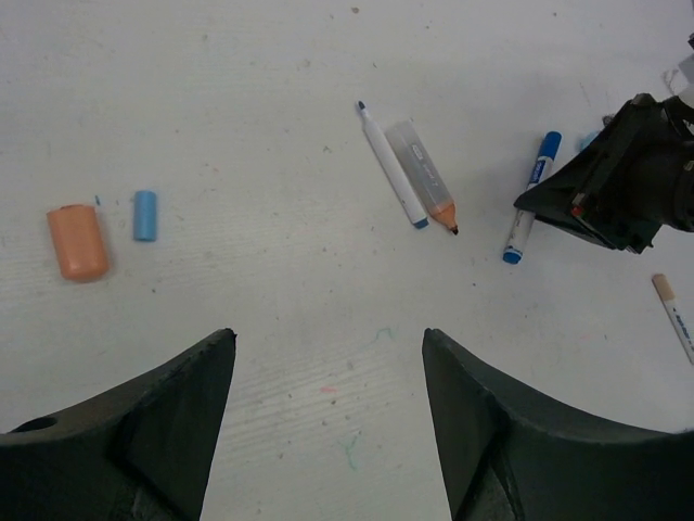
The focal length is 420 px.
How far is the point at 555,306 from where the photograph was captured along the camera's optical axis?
0.408 meters

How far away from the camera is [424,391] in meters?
0.338

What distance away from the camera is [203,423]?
113mm

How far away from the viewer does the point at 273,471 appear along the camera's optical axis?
283mm

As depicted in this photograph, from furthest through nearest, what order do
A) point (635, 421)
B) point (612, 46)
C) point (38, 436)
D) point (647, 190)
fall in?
point (612, 46)
point (635, 421)
point (647, 190)
point (38, 436)

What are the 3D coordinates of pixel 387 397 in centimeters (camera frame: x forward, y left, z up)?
(32.4, -2.6, -10.2)

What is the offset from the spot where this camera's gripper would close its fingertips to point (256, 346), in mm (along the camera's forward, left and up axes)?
(138, 58, -32)

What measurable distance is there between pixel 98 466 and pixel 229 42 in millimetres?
303

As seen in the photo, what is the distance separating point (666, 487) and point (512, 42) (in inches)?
18.32

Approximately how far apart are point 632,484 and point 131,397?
0.086m

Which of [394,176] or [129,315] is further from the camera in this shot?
[394,176]

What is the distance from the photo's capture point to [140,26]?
27.3 centimetres

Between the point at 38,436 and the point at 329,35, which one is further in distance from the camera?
the point at 329,35

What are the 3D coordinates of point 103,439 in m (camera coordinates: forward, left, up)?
(0.067, 0.040, -0.028)

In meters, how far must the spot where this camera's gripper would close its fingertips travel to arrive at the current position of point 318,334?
0.160

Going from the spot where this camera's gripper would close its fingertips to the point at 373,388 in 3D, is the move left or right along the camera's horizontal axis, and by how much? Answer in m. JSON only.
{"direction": "right", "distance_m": 0.023}

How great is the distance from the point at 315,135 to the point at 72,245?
0.177 meters

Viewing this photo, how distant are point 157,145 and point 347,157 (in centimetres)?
13.4

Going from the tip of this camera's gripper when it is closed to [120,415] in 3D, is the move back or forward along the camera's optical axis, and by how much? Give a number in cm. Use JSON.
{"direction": "back", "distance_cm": 7.2}

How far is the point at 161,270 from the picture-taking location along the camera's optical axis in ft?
0.871

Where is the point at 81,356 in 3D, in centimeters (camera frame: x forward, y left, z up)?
(24.3, 15.8, -5.4)

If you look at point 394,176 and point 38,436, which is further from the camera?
point 394,176

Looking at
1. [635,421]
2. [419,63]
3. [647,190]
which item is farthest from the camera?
[635,421]

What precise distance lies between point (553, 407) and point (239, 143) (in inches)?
10.55

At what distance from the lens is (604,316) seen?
43.6 cm

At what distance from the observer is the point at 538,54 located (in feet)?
1.416

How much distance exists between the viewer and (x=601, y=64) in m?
0.474
